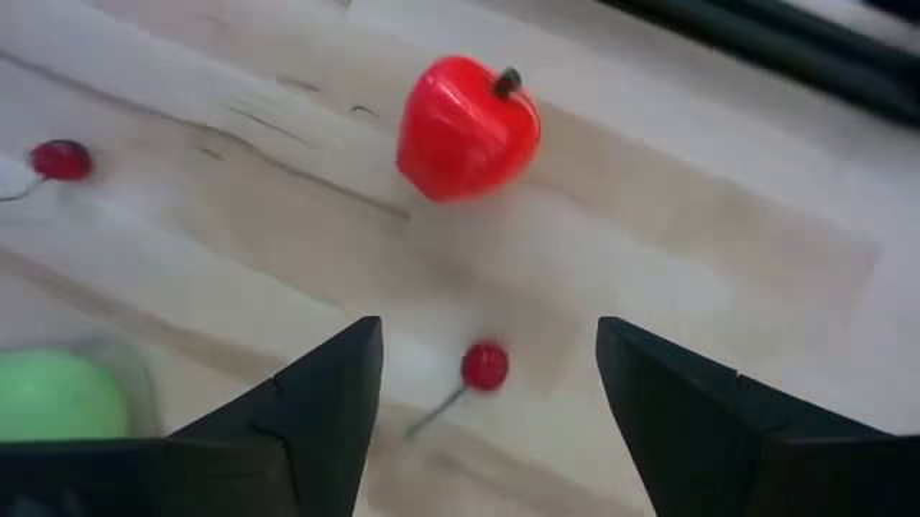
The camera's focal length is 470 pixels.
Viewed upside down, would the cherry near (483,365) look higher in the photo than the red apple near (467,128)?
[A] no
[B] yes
[B]
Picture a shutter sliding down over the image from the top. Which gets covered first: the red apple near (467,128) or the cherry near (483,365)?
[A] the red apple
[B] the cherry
[A]
